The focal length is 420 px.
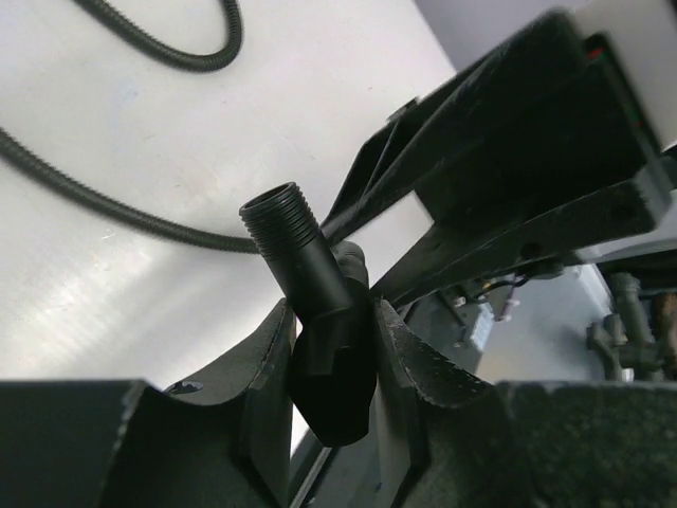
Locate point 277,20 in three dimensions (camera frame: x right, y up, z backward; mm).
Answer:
(-69, 257, -440)

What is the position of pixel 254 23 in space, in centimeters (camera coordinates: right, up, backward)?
(-8.9, 24.1, -41.8)

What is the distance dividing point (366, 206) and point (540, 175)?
0.071 m

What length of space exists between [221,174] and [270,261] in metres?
0.255

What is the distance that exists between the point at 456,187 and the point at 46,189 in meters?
0.264

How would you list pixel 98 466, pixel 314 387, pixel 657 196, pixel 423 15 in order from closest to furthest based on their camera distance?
pixel 98 466 < pixel 314 387 < pixel 657 196 < pixel 423 15

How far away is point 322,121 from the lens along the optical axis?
17.77 inches

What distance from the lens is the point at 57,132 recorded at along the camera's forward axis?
285 millimetres

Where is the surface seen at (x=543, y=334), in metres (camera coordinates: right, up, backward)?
(0.327, -0.121, -0.672)

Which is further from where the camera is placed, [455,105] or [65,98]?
[65,98]

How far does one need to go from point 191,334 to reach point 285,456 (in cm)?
24.1

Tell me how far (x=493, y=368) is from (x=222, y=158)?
1.432 feet

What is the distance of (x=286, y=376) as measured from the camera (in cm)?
9.8

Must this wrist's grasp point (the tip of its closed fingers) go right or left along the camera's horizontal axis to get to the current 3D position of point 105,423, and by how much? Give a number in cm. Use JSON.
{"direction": "left", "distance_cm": 1.7}

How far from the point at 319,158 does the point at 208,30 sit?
6.16 inches

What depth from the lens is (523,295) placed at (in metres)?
0.655

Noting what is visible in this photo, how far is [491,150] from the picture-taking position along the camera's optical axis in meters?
0.172

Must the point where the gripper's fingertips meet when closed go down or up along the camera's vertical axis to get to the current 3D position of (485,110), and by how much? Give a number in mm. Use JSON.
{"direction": "up", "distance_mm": 69}

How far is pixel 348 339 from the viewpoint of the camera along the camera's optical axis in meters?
0.126

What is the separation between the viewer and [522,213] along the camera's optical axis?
0.159 m

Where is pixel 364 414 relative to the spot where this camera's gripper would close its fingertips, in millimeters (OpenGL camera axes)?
(8, -29, 26)

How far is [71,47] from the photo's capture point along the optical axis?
0.991 ft

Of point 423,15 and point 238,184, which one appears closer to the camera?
point 238,184

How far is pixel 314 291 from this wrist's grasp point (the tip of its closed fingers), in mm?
20

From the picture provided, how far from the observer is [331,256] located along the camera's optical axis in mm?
137

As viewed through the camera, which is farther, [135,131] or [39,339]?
[135,131]

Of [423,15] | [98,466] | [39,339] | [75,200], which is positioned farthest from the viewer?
[423,15]
